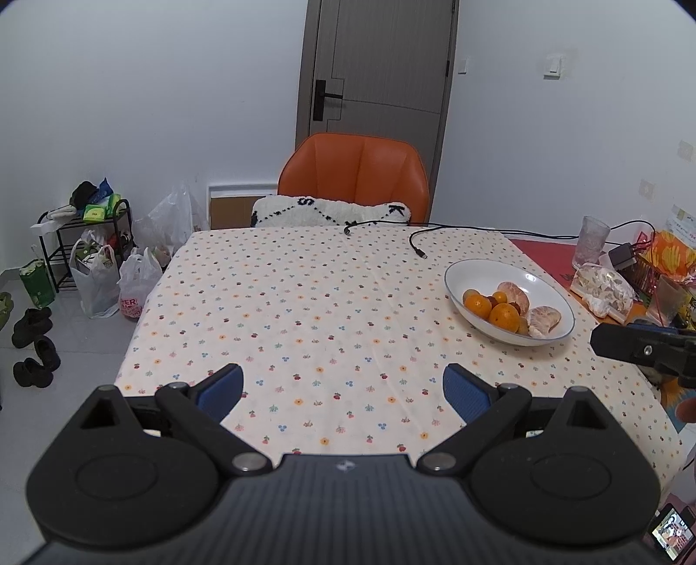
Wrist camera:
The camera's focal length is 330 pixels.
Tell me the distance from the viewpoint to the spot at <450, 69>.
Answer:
151.0 centimeters
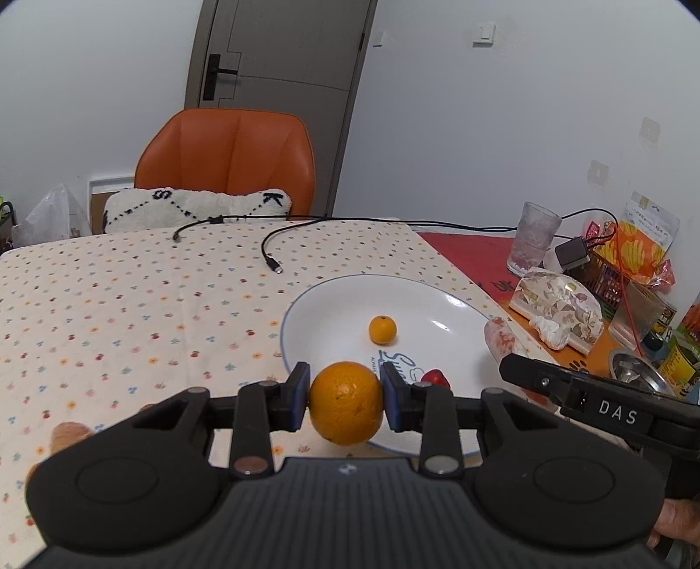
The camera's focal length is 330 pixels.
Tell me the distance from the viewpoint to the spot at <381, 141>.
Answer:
138.7 centimeters
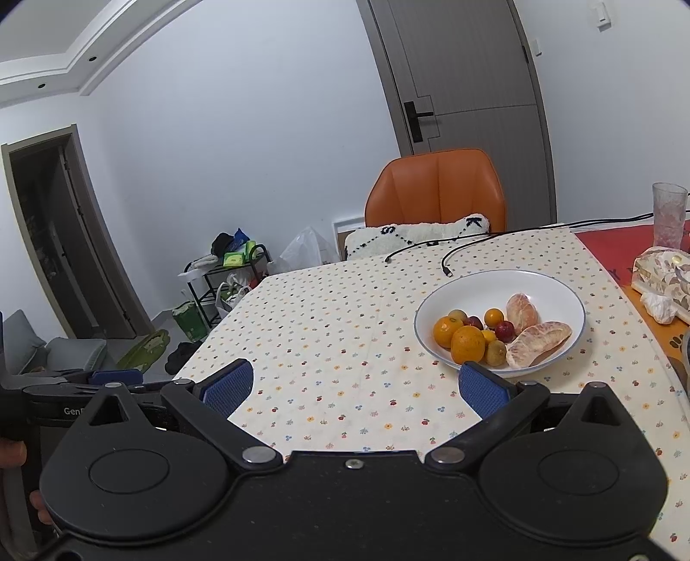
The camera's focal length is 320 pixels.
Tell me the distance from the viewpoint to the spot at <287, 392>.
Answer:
37.8 centimeters
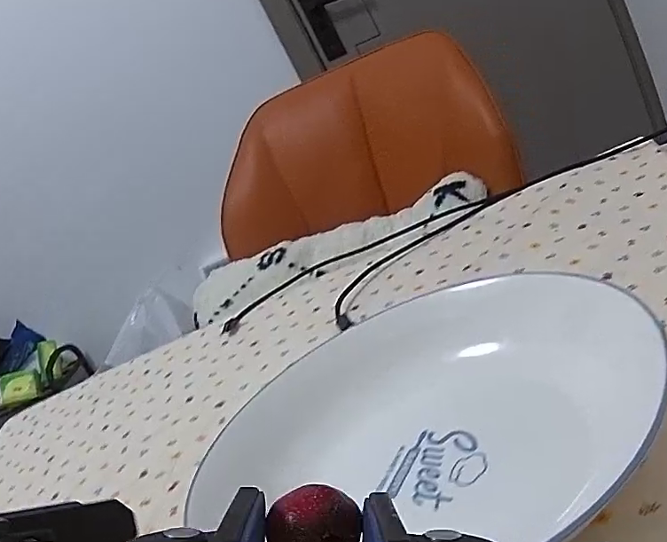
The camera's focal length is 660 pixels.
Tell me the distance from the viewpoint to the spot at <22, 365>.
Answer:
186.9 centimeters
